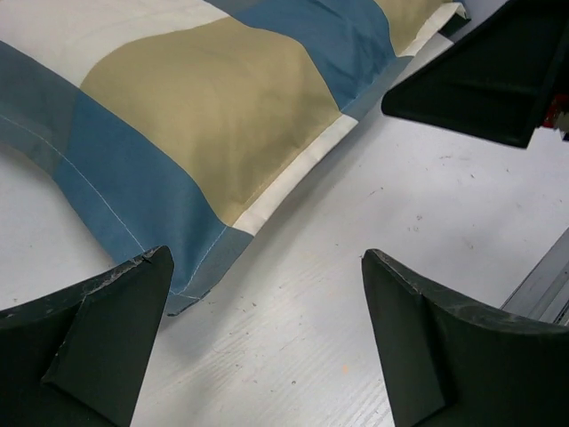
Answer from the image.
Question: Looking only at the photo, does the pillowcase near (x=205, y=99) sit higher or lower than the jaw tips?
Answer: Higher

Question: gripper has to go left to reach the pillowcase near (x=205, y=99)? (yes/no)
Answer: Yes

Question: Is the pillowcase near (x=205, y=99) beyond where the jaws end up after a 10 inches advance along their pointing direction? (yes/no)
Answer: No

